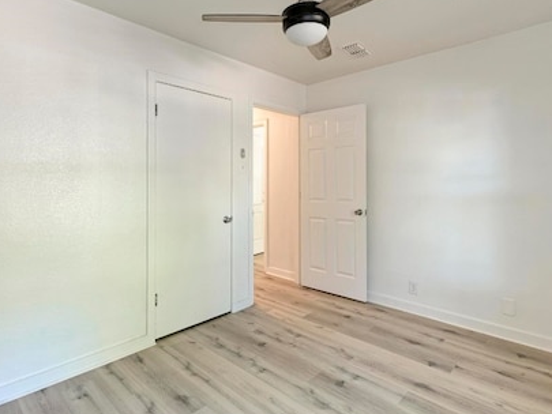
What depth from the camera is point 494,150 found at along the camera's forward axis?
9.36ft

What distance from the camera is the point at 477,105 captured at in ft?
9.53

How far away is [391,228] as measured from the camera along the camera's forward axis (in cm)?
354

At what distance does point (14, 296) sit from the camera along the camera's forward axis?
204 cm

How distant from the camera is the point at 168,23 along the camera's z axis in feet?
8.01

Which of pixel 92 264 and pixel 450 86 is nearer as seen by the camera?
pixel 92 264

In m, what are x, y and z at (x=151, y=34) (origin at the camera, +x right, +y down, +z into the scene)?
(-0.98, -1.37, 2.55)

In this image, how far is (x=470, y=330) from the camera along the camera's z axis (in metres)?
3.08

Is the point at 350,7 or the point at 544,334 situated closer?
the point at 350,7

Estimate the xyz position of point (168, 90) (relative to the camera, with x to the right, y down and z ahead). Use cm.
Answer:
(-89, -97, 270)

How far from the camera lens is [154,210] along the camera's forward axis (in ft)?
8.80

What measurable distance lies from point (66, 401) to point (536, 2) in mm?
3894

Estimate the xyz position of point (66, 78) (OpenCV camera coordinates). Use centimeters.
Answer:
(-138, -85, 213)

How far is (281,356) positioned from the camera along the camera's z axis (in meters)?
2.61

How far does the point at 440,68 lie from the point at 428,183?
41.6 inches

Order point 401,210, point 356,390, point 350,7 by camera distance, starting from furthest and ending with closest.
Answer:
point 401,210
point 356,390
point 350,7

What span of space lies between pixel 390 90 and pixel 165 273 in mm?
2760

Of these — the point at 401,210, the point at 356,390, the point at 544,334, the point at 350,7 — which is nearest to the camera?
the point at 350,7

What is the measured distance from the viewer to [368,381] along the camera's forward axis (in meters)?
2.31

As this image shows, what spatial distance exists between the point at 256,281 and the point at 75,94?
9.90 ft

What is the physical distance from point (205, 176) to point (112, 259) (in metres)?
1.03

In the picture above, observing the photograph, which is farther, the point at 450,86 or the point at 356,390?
the point at 450,86

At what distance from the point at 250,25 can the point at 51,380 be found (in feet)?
9.03
